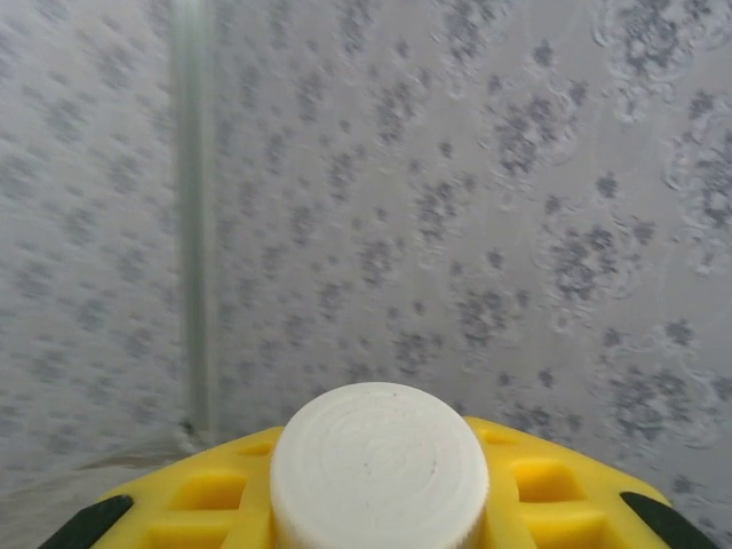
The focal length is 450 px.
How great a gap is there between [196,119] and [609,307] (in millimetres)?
548

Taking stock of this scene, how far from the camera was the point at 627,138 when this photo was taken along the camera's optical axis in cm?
23.5

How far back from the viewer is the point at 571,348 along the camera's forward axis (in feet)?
0.918

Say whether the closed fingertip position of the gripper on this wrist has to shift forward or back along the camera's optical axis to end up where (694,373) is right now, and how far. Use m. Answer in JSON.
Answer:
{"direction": "forward", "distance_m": 0.138}

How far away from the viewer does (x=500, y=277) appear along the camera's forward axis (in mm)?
308

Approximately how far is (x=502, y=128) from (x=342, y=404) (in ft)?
0.846

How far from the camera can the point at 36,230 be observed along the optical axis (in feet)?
1.772

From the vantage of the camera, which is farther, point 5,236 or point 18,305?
point 18,305

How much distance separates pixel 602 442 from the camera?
10.86 inches

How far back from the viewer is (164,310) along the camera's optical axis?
69.0 cm

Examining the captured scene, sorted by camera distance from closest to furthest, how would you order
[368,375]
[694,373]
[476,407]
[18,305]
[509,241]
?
[694,373] → [509,241] → [476,407] → [368,375] → [18,305]

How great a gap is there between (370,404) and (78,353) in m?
0.692

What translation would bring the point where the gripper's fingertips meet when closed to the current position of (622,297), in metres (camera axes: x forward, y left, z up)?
(0.158, -0.144, 0.022)

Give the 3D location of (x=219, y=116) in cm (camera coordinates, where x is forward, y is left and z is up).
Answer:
(56.6, 18.9, 20.2)

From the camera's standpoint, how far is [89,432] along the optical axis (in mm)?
680

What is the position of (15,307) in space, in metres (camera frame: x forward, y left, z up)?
(0.554, 0.442, -0.040)

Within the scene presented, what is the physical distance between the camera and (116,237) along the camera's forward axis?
605 mm

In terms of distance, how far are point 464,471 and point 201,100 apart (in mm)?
623

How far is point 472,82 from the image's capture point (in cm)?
29.7

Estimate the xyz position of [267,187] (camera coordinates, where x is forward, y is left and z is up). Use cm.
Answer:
(51.3, 11.5, 10.1)

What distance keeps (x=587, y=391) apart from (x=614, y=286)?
71 mm

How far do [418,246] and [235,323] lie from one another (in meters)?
0.382

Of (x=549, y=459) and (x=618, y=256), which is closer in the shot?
(x=549, y=459)

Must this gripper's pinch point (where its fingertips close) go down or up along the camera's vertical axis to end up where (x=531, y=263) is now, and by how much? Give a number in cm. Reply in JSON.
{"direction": "up", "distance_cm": 4.3}

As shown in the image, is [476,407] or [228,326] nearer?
[476,407]

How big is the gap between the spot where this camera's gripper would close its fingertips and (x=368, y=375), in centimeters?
35.3

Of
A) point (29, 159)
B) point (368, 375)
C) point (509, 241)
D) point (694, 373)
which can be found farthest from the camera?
point (29, 159)
